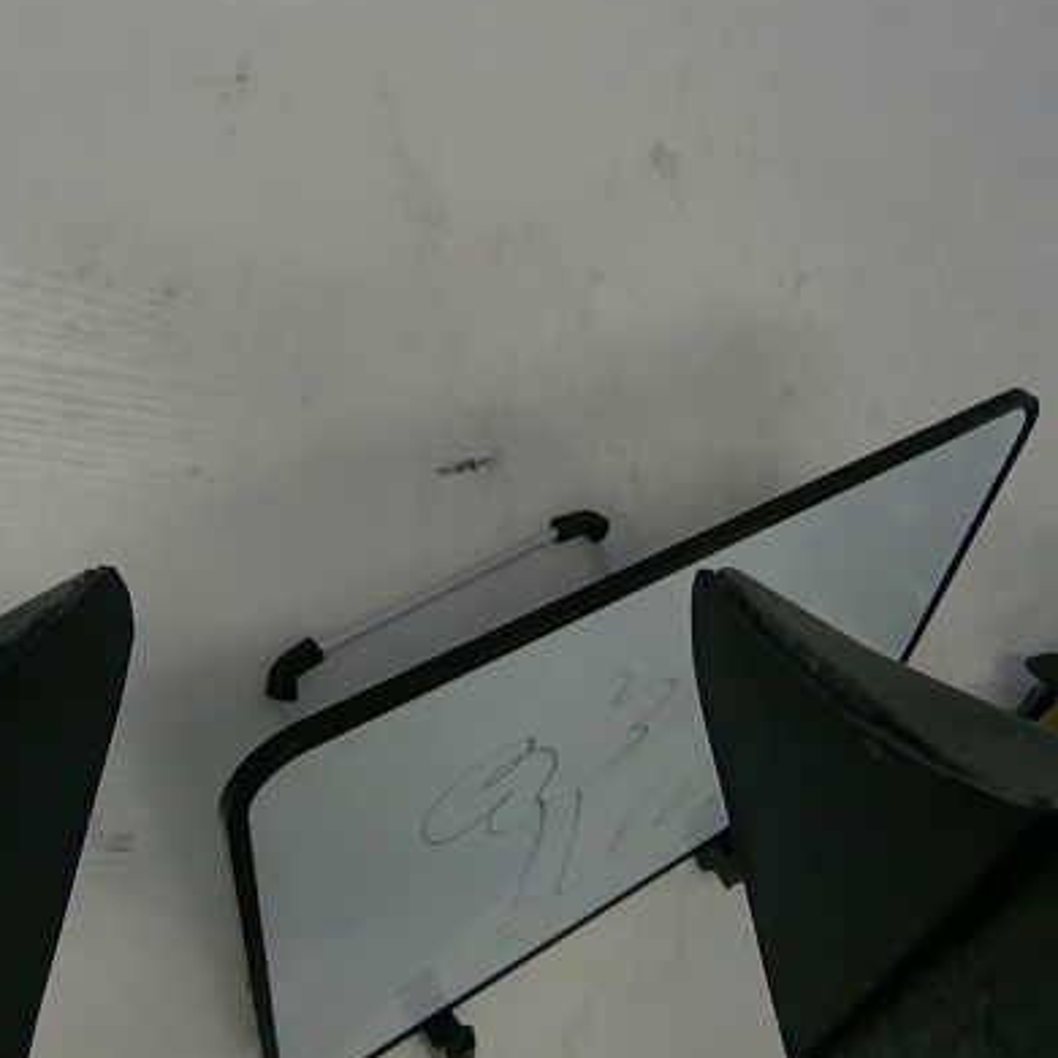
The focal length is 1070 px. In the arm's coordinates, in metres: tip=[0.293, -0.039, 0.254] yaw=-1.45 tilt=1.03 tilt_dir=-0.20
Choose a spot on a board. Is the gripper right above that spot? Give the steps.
Board: pixel (462, 812)
Spot straight below the gripper: (112, 561)
Gap right in the picture ~ 0.074 m
Gap up in the picture ~ -0.065 m
Picture right, in the arm's axes = (cos(yaw), sin(yaw)) = (cos(-1.45), sin(-1.45)) = (0.121, -0.993)
Picture up, in the arm's axes = (-sin(yaw), cos(yaw)) = (0.993, 0.121)
Move = gap right * picture right + gap up * picture up = 0.074 * (0.121, -0.993) + (-0.065) * (0.993, 0.121) = (-0.056, -0.081) m
Goal = tip + move = (0.293, -0.039) + (-0.056, -0.081) = (0.237, -0.120) m
Length of the move = sqrt((-0.056)**2 + (-0.081)**2) = 0.098 m
Lined up (within 0.02 m)? 0.098 >= 0.02, so no
